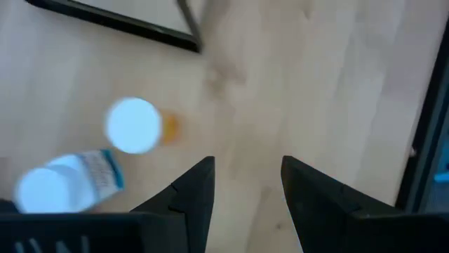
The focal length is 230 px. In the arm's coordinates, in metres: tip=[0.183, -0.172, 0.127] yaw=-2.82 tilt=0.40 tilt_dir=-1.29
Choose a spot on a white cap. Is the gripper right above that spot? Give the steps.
White cap: pixel (133, 125)
Where the gripper would land: (234, 152)
Offset right in the image ≈ -0.084 m
Offset up in the image ≈ 0.026 m
Image right, in the arm's axes = (cos(yaw), sin(yaw)) = (cos(-2.82), sin(-2.82)) = (-0.949, -0.316)
Image up, in the arm's axes = (-sin(yaw), cos(yaw)) = (0.316, -0.949)
Move = offset right × image right + offset up × image up = -0.084 × (-0.949, -0.316) + 0.026 × (0.316, -0.949) = (0.088, 0.002) m
Target = tip + move = (0.183, -0.172) + (0.088, 0.002) = (0.271, -0.170) m
Length of the move = √(0.088² + 0.002²) = 0.088 m
Lined up (within 0.02 m)? 0.088 ≥ 0.02, so no
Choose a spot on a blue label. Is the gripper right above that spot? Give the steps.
Blue label: pixel (105, 173)
Where the gripper would land: (234, 152)
Offset right in the image ≈ -0.125 m
Offset up in the image ≈ -0.018 m
Image right, in the arm's axes = (cos(yaw), sin(yaw)) = (cos(-2.82), sin(-2.82)) = (-0.949, -0.316)
Image up, in the arm's axes = (-sin(yaw), cos(yaw)) = (0.316, -0.949)
Move = offset right × image right + offset up × image up = -0.125 × (-0.949, -0.316) + (-0.018) × (0.316, -0.949) = (0.113, 0.057) m
Target = tip + move = (0.183, -0.172) + (0.113, 0.057) = (0.296, -0.115) m
Length of the move = √(0.113² + 0.057²) = 0.127 m
Lined up (within 0.02 m)? 0.127 ≥ 0.02, so no
